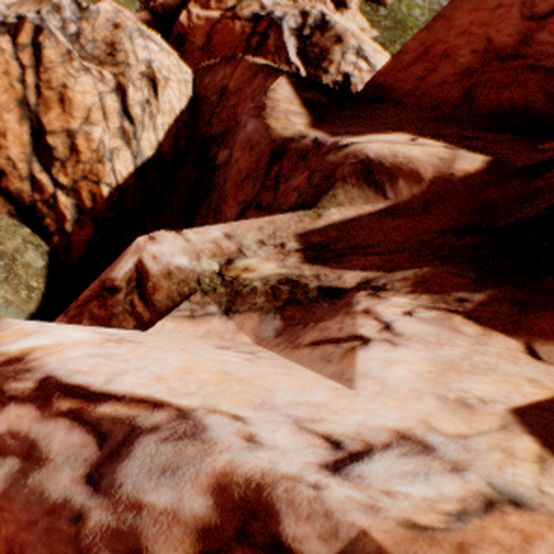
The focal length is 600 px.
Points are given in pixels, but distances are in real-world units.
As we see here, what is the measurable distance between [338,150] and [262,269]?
205 inches

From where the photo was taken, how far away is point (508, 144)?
652 inches

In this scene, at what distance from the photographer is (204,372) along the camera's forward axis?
6.59 m

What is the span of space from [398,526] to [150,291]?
344 inches

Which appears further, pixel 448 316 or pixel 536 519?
pixel 448 316

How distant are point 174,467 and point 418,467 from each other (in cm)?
203

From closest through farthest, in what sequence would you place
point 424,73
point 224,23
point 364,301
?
1. point 364,301
2. point 424,73
3. point 224,23

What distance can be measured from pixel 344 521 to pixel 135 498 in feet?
5.35

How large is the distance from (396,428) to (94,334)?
3934mm

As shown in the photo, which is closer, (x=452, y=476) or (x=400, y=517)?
(x=400, y=517)

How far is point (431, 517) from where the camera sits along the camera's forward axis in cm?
437

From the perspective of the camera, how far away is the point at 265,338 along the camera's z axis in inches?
419

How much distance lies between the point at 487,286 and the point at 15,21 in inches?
741

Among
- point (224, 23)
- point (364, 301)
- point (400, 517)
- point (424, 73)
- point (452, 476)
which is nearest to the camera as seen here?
point (400, 517)

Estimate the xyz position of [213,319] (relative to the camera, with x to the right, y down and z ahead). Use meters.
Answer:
(-1.23, 0.81, 11.08)

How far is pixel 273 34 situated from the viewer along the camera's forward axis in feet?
91.1

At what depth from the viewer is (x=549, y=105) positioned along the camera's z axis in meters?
21.1

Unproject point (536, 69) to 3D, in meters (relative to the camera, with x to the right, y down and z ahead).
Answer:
(8.99, -7.29, 22.15)

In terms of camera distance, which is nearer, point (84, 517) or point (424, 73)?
point (84, 517)

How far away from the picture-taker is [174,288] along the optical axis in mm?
12016

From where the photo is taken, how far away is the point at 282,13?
28467mm

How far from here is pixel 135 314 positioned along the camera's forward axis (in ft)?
39.1

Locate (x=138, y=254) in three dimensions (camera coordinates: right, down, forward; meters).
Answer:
(-3.01, -0.48, 12.57)
